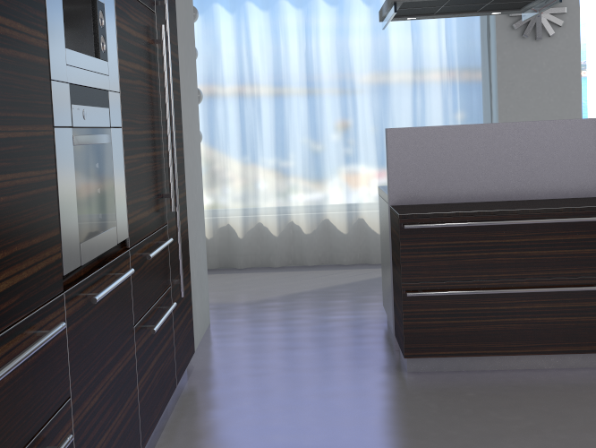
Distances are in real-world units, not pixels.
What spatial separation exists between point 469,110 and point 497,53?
1.88 ft

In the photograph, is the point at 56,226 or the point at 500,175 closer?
the point at 56,226

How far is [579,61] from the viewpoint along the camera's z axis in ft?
24.0

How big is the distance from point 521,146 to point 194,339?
7.34 ft

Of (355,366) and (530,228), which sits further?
(355,366)

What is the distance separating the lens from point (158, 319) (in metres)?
3.50

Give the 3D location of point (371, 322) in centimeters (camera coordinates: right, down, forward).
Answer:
(49, 66, 544)

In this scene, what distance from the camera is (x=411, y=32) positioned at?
736 cm

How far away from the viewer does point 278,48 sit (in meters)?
7.44

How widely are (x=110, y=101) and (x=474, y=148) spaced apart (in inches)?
97.2

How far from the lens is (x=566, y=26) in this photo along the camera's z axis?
729cm

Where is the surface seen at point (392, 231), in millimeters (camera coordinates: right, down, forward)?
(534, 41, 4563)

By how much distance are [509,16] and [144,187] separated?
199 inches

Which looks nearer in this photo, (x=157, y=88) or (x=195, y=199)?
(x=157, y=88)

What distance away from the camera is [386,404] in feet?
12.6

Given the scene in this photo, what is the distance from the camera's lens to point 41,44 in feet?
6.78

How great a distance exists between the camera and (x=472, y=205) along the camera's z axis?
444 cm

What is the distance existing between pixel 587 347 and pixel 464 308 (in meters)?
0.66

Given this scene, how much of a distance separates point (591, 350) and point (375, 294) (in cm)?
228

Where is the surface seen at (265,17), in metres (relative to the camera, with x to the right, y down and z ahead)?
(-0.31, -1.94, 7.37)

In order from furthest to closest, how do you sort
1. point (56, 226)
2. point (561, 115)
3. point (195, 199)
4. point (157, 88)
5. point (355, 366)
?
point (561, 115) > point (195, 199) > point (355, 366) > point (157, 88) > point (56, 226)

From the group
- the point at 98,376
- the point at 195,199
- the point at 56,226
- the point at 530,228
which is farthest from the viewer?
the point at 195,199

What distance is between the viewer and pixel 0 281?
5.75 feet
